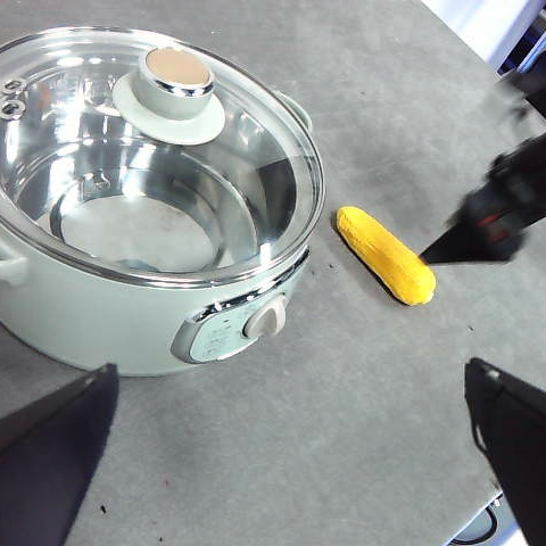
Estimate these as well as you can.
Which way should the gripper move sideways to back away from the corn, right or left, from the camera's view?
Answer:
left
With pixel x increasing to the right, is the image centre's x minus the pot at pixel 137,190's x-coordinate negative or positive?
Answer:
positive
